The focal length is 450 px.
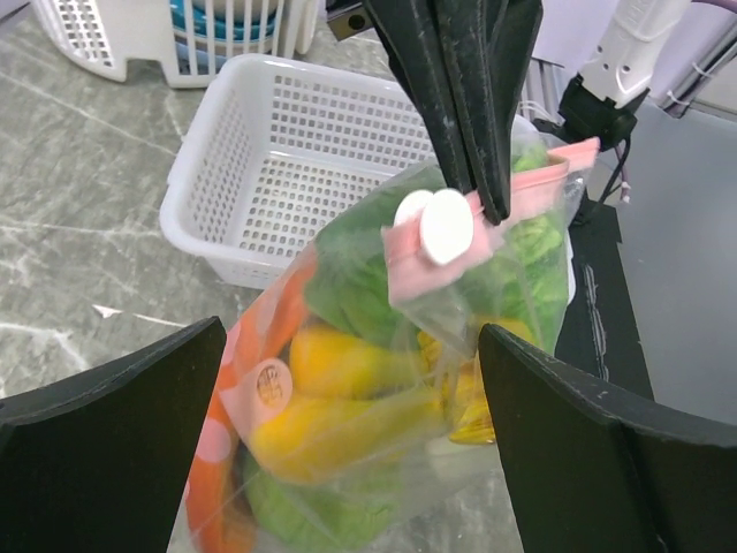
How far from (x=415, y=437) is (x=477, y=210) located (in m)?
0.09

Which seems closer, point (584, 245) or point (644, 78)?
point (644, 78)

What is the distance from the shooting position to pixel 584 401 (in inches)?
3.34

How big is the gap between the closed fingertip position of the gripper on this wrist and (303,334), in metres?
0.04

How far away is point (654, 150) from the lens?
72.2 centimetres

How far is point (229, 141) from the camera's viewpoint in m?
0.45

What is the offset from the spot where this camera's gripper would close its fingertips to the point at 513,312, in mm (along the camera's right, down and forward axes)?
(55, -7, 1)

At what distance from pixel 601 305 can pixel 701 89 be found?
0.53 metres

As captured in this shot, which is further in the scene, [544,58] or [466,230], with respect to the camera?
[544,58]

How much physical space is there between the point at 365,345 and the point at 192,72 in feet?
1.70

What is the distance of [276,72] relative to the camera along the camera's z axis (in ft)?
1.56

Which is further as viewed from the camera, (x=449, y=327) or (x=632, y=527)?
(x=449, y=327)

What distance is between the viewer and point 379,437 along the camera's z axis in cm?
17.0

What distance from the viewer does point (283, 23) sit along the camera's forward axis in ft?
1.86

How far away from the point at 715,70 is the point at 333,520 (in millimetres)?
903

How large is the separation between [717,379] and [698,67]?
1.789 ft

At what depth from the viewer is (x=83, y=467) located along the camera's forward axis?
79 mm

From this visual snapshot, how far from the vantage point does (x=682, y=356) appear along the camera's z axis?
50.1 centimetres

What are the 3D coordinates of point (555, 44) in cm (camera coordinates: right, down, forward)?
(33.3, -41.5, 78.7)

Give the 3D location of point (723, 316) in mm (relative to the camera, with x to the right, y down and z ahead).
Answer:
(440, 45, 550)

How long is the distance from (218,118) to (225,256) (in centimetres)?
16.3

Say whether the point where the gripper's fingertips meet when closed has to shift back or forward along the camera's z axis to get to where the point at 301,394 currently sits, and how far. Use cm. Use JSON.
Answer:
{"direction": "forward", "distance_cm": 3.6}

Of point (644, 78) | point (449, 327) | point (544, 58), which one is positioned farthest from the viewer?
point (544, 58)

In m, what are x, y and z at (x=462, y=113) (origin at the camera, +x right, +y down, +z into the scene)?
(0.022, -0.039, 0.105)

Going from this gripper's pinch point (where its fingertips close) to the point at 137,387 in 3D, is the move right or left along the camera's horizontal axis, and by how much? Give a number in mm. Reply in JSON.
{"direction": "left", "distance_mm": 43}

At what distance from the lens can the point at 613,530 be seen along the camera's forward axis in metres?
0.07

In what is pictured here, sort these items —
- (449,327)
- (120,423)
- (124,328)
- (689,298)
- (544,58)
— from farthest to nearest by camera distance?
(544,58)
(689,298)
(124,328)
(449,327)
(120,423)
